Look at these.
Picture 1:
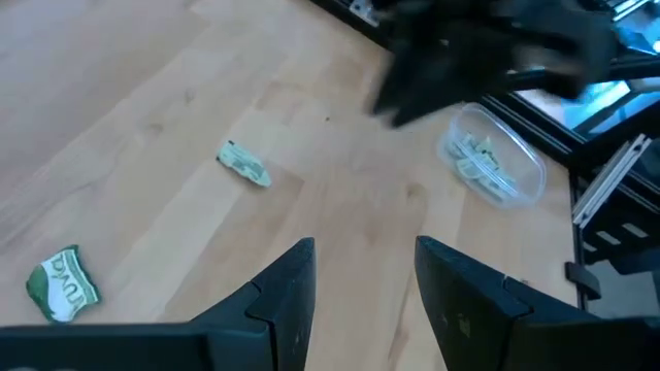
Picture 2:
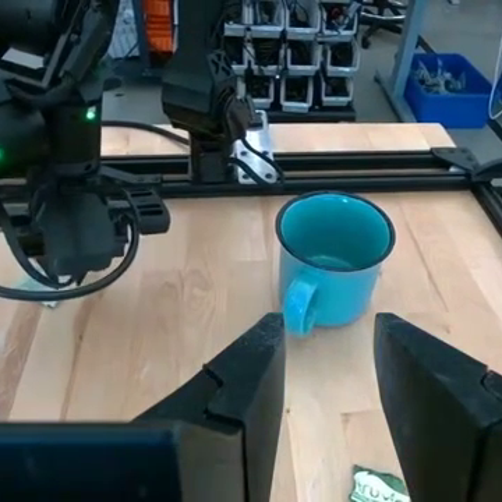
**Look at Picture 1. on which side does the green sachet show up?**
left

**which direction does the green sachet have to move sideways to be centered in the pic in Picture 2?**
left

